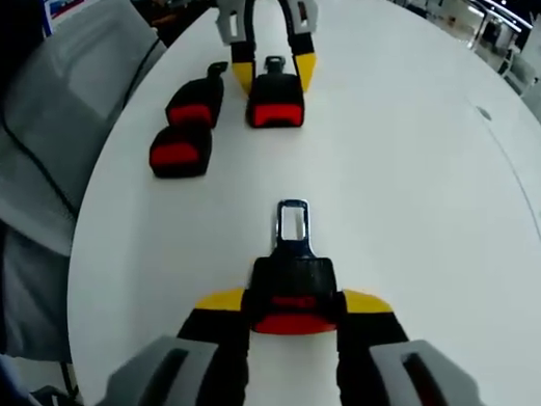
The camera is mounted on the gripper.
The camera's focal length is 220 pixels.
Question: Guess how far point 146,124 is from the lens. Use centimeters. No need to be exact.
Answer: It's 22 centimeters away.

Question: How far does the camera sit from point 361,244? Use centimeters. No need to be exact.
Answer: Roughly 15 centimeters from the viewpoint.

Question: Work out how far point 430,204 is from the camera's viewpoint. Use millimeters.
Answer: It's 159 millimeters away.

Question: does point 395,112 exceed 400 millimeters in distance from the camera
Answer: Nope.

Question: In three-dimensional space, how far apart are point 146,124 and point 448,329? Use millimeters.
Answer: About 366 millimeters, straight-line.

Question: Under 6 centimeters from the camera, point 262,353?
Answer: Nope.

